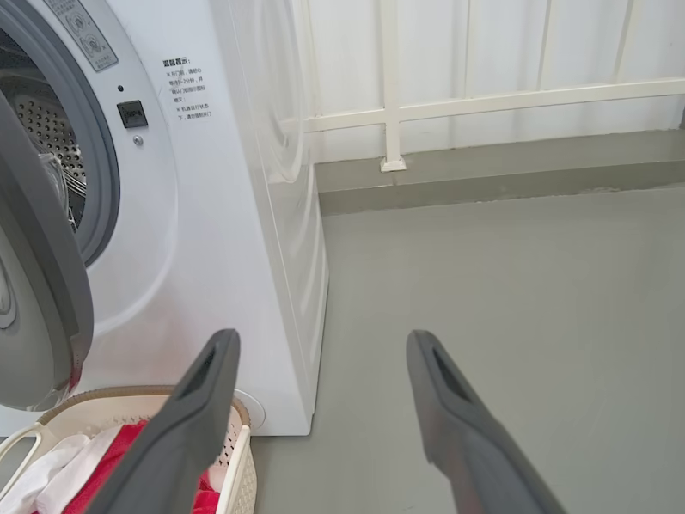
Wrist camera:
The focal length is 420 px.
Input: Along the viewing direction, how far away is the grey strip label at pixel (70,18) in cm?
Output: 34.5 cm
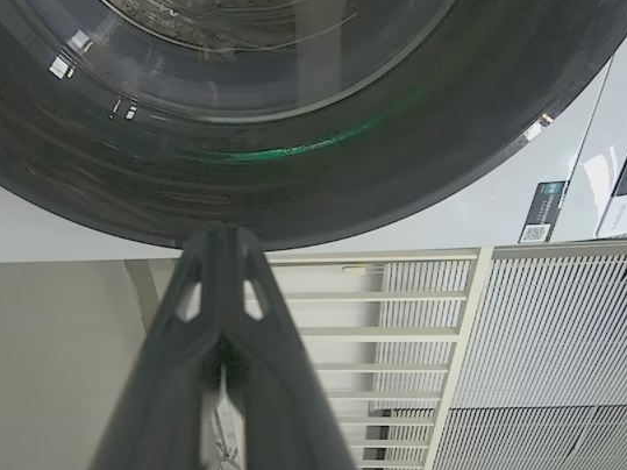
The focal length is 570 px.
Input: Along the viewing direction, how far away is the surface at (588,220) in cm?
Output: 61.9 cm
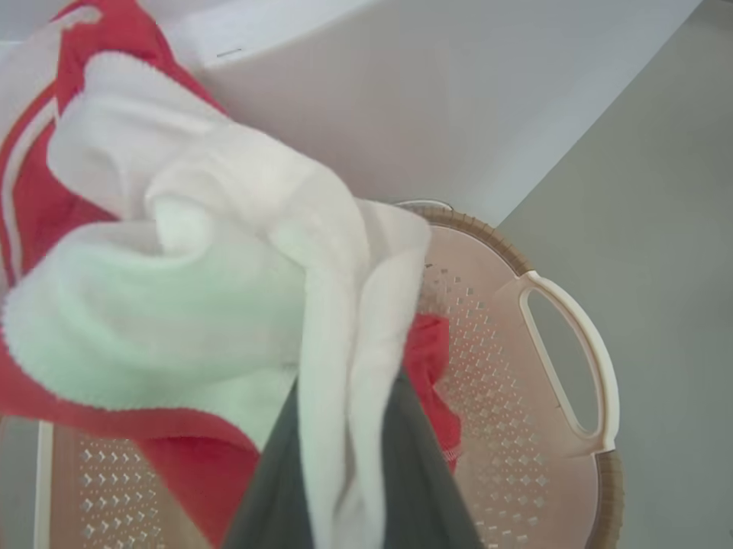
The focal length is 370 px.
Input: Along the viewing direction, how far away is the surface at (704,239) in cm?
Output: 54.3 cm
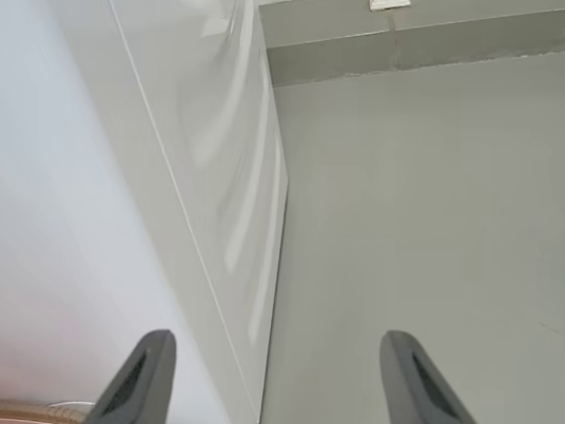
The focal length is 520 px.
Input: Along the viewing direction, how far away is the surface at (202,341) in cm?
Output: 32.6 cm
